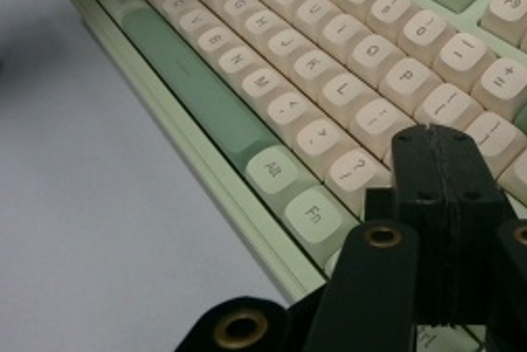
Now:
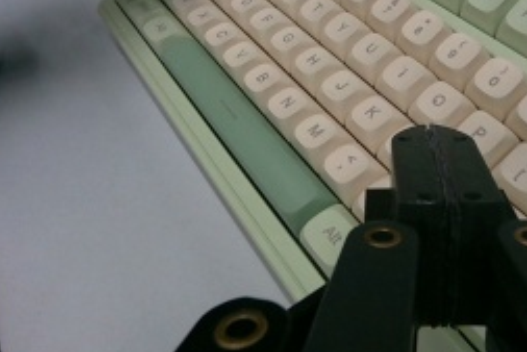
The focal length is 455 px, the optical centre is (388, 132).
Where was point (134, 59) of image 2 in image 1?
[96, 31]
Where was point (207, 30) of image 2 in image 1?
[165, 0]
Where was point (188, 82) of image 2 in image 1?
[146, 47]
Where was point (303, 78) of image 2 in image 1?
[252, 38]
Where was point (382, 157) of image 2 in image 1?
[321, 102]
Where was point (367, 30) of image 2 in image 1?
out of view
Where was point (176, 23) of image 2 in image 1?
out of view
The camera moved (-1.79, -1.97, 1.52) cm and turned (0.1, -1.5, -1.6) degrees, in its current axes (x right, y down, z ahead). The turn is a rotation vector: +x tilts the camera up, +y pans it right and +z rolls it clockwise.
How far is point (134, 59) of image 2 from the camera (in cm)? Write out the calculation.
Match in image 1: (96, 31)
Lens distortion: small
With the camera's turn undone = (96, 31) rotated by (-0.1, 1.5, 1.6) degrees = (116, 26)
Parallax in y = 26 − 59 = -33 px
Pixels from centre = 26 − 132 = -106 px
Depth = (focal length × move down − pixels from centre × move ahead) / parallax = (455 × (-1.97) − (-106) × 1.52) / (-33) = (-896.35 − (-161.12)) / (-33) = -735.23 / (-33) = 22.3 cm
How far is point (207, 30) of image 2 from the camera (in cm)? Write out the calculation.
Match in image 1: (165, 0)
Lens distortion: small
With the camera's turn undone = (165, 0) rotated by (-0.1, 1.5, 1.6) degrees = (183, -3)
Parallax in y = -3 − 30 = -33 px
Pixels from centre = -3 − 132 = -135 px
Depth = (focal length × move down − pixels from centre × move ahead) / parallax = (455 × (-1.97) − (-135) × 1.52) / (-33) = (-896.35 − (-205.2)) / (-33) = -691.15 / (-33) = 20.9 cm
